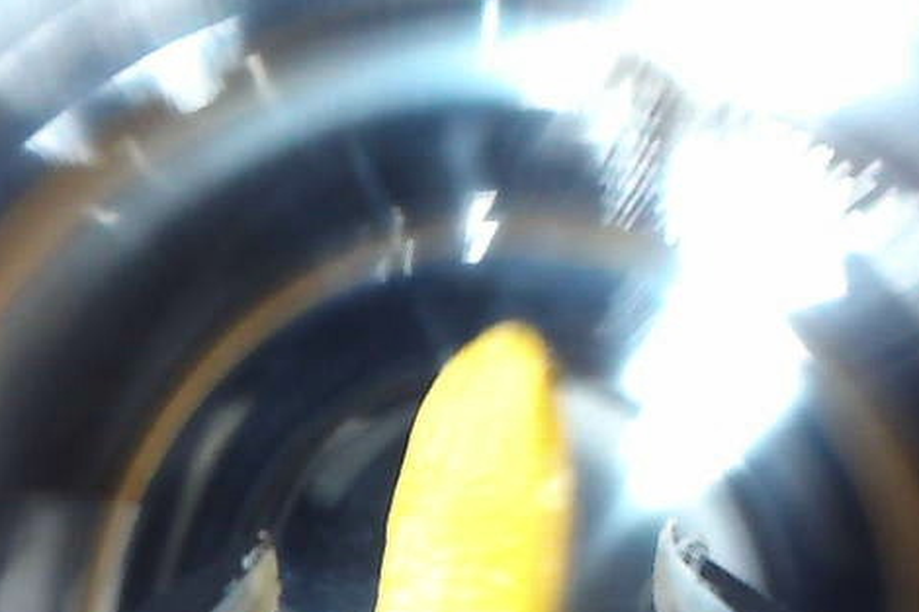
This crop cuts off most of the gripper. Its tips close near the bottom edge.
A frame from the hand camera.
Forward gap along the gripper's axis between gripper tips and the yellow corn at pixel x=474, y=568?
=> Still 4.2 cm.
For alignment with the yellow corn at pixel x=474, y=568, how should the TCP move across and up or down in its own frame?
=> Shift 0.2 cm to the left and 2.2 cm down.
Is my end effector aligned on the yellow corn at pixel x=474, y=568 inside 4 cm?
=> Yes.
